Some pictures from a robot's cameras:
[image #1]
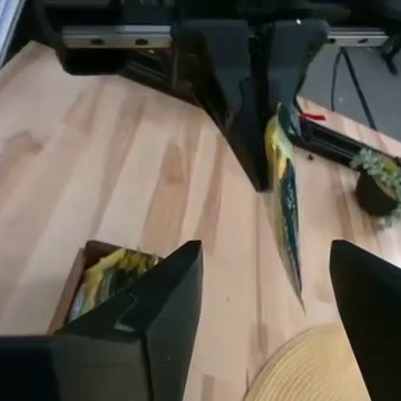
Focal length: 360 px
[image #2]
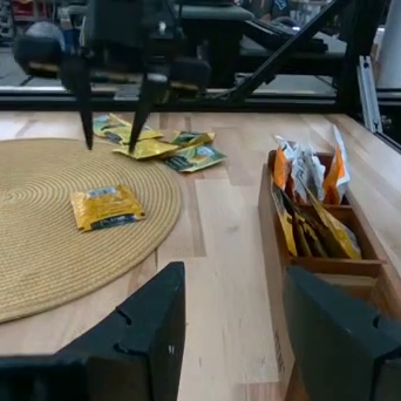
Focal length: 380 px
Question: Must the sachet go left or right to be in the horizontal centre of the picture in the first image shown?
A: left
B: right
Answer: A

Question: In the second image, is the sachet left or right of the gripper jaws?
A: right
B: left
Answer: B

